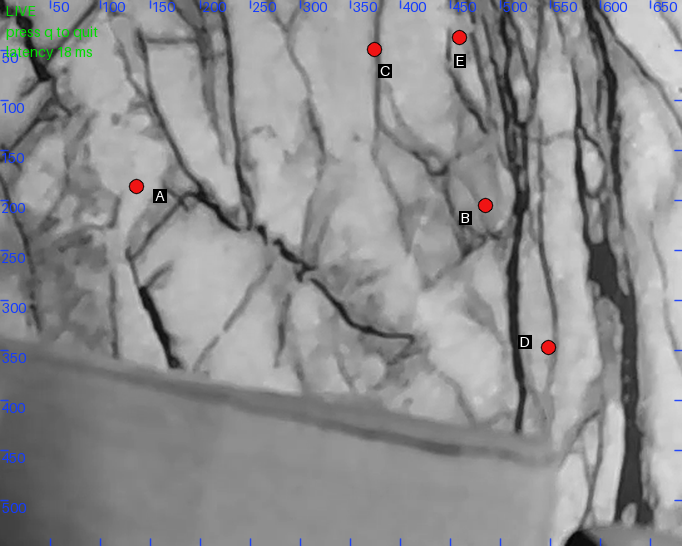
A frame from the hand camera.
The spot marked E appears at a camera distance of 0.275 m.
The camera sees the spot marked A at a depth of 0.284 m.
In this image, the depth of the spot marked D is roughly 0.252 m.
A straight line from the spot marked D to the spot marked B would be 0.049 m long.
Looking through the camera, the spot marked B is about 0.263 m away.
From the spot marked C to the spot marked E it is 0.030 m.
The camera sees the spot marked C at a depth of 0.279 m.
